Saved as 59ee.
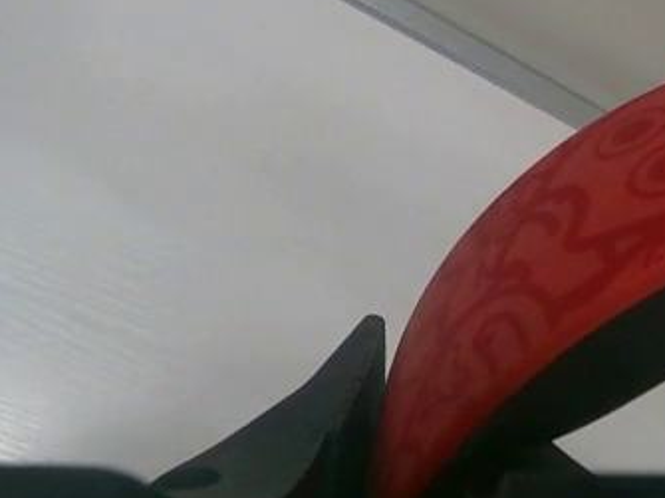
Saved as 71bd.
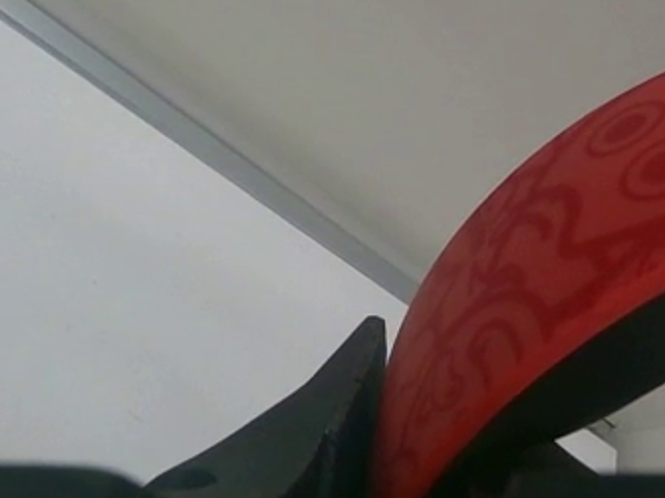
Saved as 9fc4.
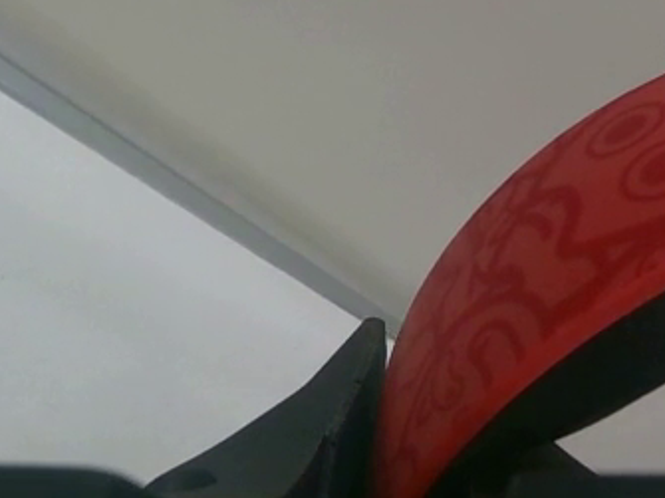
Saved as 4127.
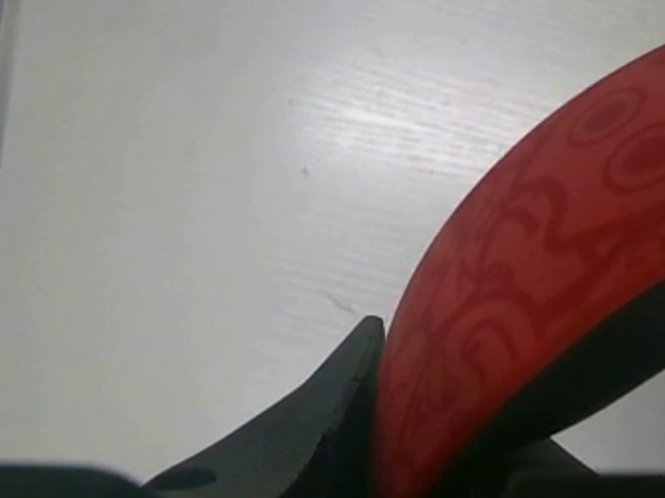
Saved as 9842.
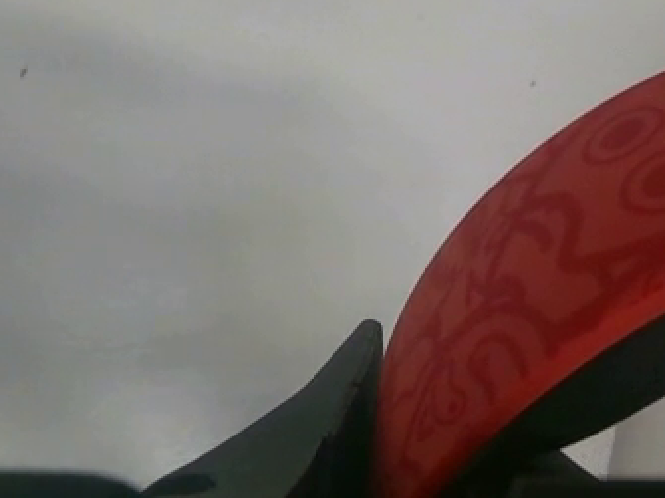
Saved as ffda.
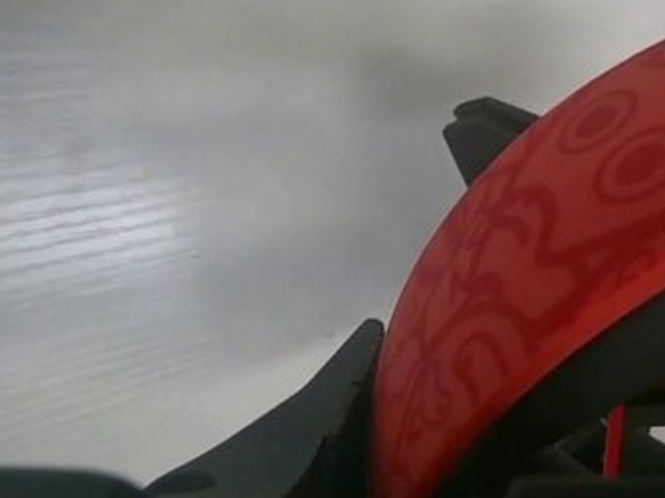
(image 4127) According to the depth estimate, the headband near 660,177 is 64 mm from the camera.
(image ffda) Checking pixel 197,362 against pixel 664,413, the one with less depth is pixel 664,413.
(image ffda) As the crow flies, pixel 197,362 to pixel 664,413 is 167 mm.
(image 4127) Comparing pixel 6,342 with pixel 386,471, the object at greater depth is pixel 6,342.
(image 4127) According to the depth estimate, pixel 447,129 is 315 mm from the camera.
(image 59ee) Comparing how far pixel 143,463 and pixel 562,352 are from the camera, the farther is pixel 143,463.
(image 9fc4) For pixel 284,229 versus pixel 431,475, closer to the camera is pixel 431,475.
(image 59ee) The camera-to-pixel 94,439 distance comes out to 420 mm.
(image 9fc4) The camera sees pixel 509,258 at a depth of 79 mm.
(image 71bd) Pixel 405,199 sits 688 mm from the camera.
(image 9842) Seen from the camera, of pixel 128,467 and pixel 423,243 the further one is pixel 423,243.
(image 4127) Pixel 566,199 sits 72 mm from the camera.
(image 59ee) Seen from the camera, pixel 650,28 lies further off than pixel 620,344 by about 424 mm.
